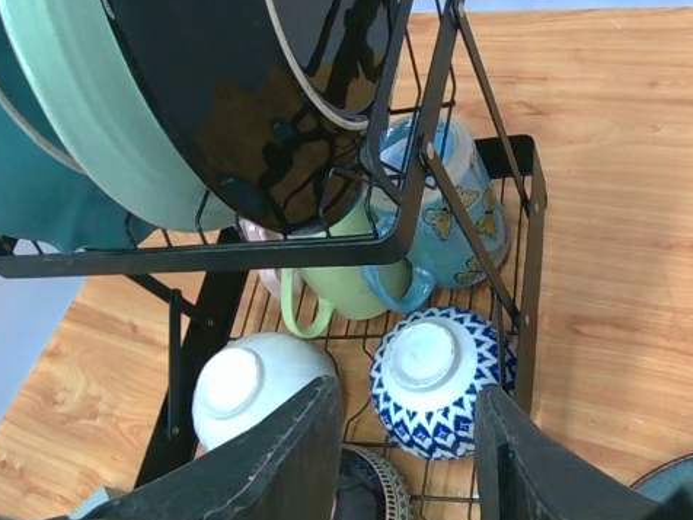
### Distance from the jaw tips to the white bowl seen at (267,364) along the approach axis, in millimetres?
186 millimetres

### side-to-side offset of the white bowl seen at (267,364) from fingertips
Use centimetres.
12 centimetres left

